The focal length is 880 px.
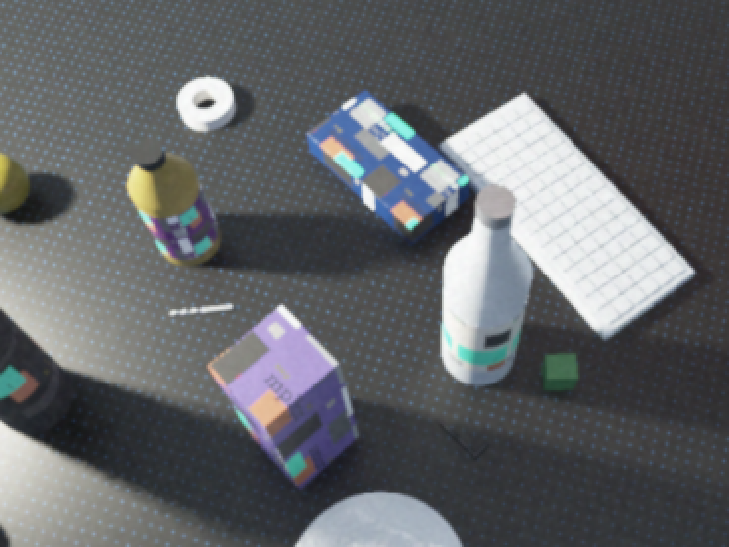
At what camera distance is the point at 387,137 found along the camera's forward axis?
1.007 metres

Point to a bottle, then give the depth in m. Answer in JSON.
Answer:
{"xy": [173, 205], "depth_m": 0.886}

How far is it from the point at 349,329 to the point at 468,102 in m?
0.331

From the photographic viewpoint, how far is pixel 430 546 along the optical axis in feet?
2.710

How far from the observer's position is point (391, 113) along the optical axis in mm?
1022

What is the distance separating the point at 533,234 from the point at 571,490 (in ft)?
0.918

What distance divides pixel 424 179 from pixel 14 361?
1.470 feet

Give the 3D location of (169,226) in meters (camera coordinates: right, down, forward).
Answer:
(-0.196, -0.047, 0.916)

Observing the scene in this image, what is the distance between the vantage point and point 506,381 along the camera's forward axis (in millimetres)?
904

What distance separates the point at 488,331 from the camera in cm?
77.9

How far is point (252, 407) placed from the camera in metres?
0.699

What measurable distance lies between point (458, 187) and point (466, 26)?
0.895ft

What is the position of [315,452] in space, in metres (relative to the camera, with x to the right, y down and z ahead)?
(-0.044, 0.166, 0.826)

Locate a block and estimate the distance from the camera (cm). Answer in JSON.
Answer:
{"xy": [559, 371], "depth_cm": 86.8}

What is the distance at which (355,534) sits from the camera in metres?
0.840

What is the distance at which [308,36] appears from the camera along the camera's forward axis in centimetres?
113.2
